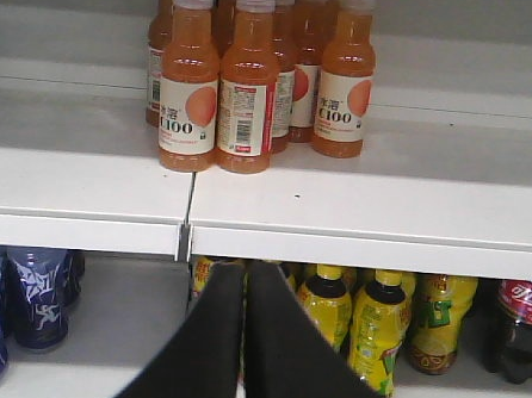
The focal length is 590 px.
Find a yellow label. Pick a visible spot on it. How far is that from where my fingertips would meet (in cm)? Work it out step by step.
Where the fingertips would meet: at (245, 306), depth: about 12.0 cm
Yellow label: at (378, 329), depth: about 68.3 cm
Forward = object depth - fingertip depth = 68.3 - 12.0 = 56.3 cm
Right of the fingertips: about 15.3 cm
Down from the fingertips: about 16.7 cm
Total distance = sqrt(forward^2 + right^2 + down^2) = sqrt(56.3^2 + 15.3^2 + 16.7^2) = 60.7 cm
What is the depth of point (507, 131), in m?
0.862
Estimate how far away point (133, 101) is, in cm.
84.5
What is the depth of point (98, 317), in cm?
86.0
